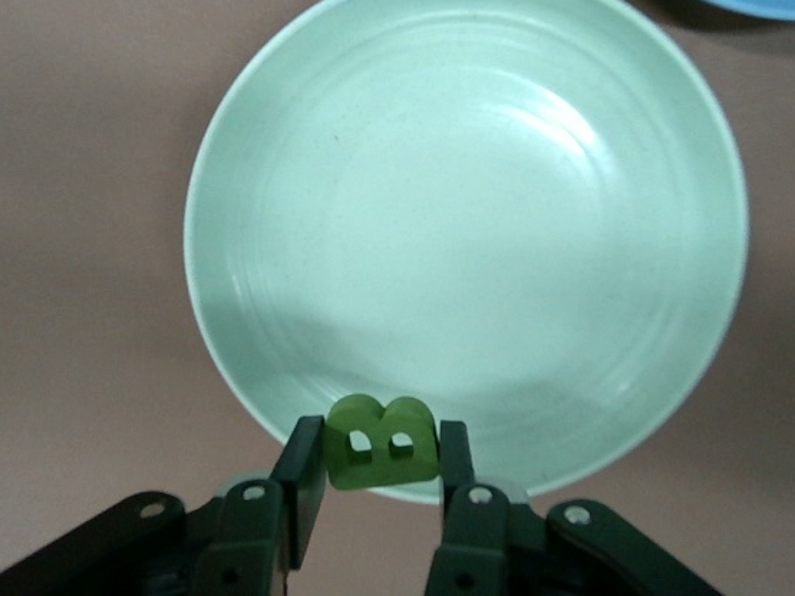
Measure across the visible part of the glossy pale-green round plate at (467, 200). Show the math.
True size: about 19.4 cm
Edge pixels: (199, 157), (740, 274)
Size in the image = sqrt((740 - 199)^2 + (274 - 157)^2) = 554 px
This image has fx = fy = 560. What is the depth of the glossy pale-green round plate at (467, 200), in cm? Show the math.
Depth = focal length * true size / size in the image = 560 * 19.4 / 554 = 19.6 cm
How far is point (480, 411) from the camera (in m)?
0.230
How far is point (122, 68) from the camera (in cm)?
20.5
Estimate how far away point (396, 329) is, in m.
0.226
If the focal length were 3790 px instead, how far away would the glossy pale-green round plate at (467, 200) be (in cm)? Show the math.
Depth = focal length * true size / size in the image = 3790 * 19.4 / 554 = 132.7 cm
